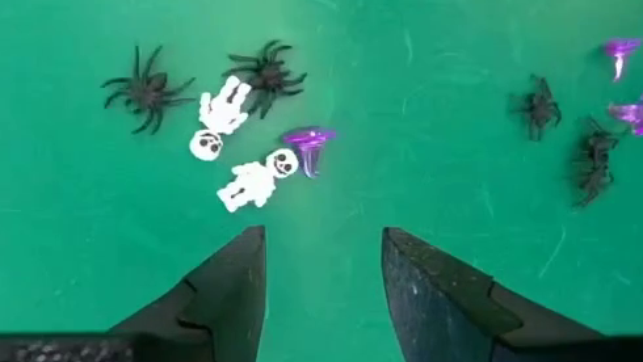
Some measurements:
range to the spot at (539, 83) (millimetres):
235
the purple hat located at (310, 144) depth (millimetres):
187
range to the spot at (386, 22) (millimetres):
198
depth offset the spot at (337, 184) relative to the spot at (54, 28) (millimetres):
49
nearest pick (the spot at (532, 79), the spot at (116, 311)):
spot at (116, 311)
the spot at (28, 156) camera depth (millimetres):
149
